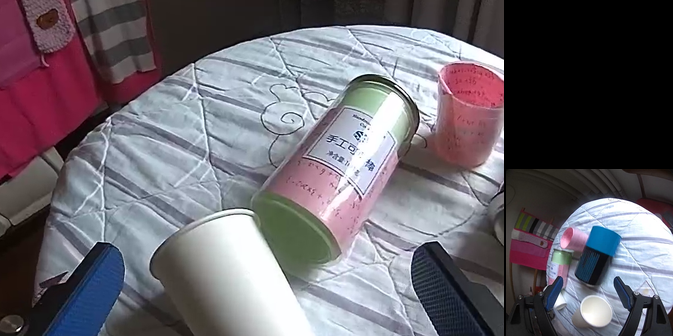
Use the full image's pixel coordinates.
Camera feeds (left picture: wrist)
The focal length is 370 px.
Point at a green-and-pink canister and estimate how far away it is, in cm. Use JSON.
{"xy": [339, 172], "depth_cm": 20.8}
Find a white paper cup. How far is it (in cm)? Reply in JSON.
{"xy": [235, 298], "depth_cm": 16.6}
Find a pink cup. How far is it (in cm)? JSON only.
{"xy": [470, 119], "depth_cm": 24.0}
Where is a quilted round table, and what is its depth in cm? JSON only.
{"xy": [213, 119], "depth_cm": 33.8}
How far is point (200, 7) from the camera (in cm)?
130.3
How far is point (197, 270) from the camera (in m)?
0.17
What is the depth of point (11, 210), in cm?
95.4
